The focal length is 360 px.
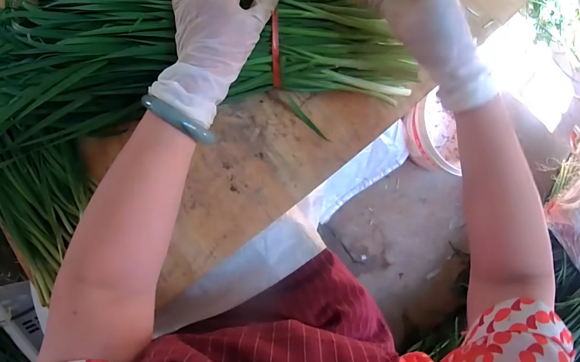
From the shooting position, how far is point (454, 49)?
0.699 feet

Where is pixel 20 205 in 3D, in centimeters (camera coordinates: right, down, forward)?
(-28.4, 3.1, 29.7)

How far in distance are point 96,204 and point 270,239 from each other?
7.56 inches

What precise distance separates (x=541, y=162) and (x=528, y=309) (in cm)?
89.6

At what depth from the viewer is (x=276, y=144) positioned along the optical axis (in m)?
0.36

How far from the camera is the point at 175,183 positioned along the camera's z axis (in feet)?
0.85

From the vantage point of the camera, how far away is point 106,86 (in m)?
0.31

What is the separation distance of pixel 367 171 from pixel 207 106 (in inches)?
23.87

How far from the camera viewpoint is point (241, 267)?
1.206 ft

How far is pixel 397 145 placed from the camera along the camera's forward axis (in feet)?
2.49

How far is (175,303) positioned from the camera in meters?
0.36

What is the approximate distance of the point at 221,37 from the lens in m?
0.24

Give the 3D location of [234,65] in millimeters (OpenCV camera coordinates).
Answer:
(-42, -88, 259)

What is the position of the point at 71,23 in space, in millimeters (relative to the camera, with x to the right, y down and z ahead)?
(-236, -170, 305)

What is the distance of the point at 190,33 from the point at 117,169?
12.0cm

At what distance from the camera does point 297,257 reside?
377mm
